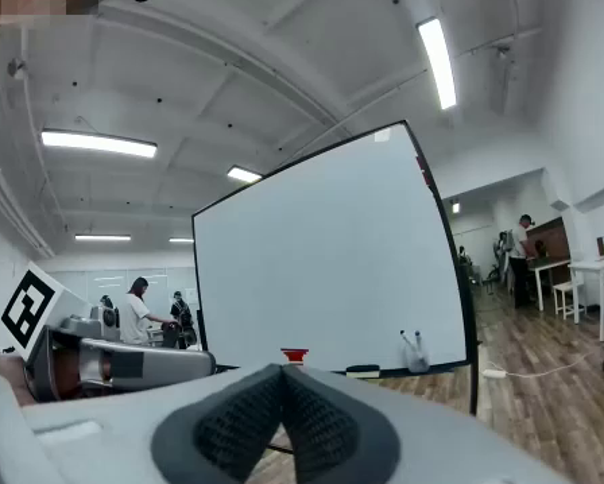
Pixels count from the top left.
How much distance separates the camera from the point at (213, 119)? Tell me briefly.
The distance between the lens and the point at (213, 119) is 266.4 centimeters.

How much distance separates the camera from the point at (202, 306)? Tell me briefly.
The distance between the lens and the point at (202, 306) is 103.2 centimeters.

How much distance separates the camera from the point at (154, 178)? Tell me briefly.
The distance between the lens and the point at (154, 178) is 340.0 centimeters.

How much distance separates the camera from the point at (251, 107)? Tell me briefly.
The distance between the lens and the point at (251, 107) is 266.5 centimeters.

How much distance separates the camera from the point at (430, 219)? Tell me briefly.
The distance between the lens and the point at (430, 219) is 66.6 centimeters.

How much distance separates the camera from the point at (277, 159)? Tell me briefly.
The distance between the lens and the point at (277, 159) is 398.2 centimeters.

